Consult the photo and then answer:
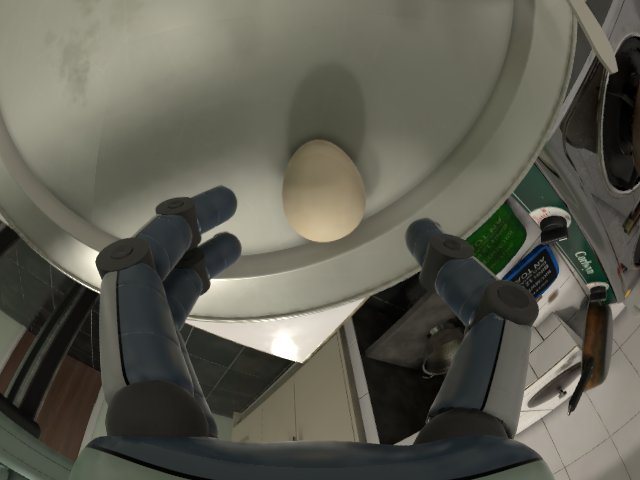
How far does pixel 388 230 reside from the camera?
0.657 feet

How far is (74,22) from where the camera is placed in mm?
105

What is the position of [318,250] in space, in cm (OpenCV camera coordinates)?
(-0.1, 0.8, 21.1)

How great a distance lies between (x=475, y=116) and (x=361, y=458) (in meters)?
0.210

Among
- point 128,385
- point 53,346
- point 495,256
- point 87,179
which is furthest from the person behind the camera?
point 53,346

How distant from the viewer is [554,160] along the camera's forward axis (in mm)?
211

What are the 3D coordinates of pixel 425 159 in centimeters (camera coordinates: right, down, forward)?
(7.3, -5.6, 18.7)

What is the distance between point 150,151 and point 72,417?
228.1 centimetres

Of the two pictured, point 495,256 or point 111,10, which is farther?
point 495,256

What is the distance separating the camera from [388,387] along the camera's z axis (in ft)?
3.292

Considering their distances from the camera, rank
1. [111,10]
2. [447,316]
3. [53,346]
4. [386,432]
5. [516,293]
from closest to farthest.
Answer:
[516,293] → [111,10] → [53,346] → [386,432] → [447,316]

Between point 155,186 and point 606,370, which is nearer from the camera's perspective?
point 155,186

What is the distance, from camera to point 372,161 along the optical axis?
0.186 m

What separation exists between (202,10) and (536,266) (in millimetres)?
555

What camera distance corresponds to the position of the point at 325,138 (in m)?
0.175

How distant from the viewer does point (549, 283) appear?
43.5 cm

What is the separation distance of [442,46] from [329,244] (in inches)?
6.29

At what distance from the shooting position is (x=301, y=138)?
6.84 inches

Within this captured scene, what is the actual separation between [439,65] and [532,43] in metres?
0.077

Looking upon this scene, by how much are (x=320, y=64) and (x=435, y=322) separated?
1.059 metres

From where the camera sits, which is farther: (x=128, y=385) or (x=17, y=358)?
(x=17, y=358)

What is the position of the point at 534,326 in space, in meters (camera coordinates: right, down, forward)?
(0.500, 0.202, 0.528)

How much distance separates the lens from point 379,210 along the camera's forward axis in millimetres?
206
